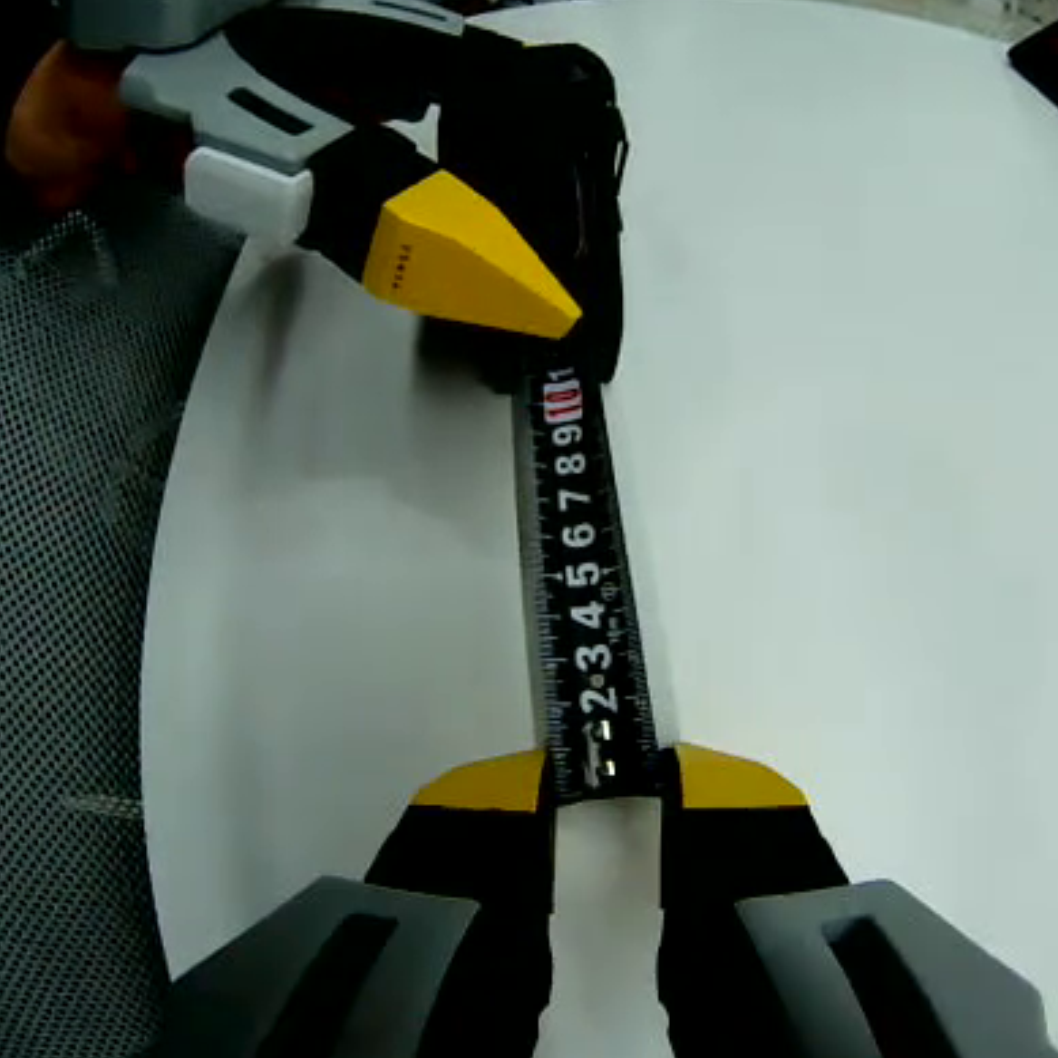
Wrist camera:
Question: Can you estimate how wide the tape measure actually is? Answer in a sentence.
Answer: The breadth of the tape measure is about 0.9 inches.

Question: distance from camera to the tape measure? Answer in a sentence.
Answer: The range from the camera to the tape measure is 4.2 inches.

